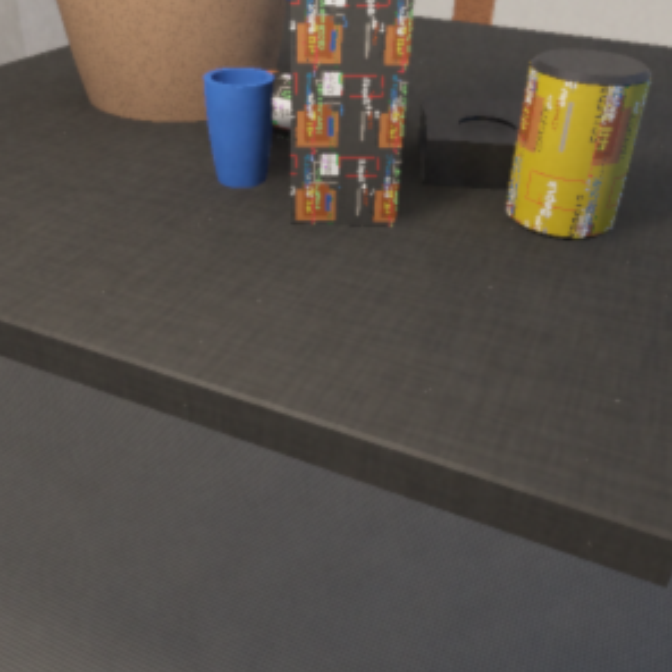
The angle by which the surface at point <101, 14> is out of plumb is 7°.
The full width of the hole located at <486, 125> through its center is 0.05 m.
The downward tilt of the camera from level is 35°.
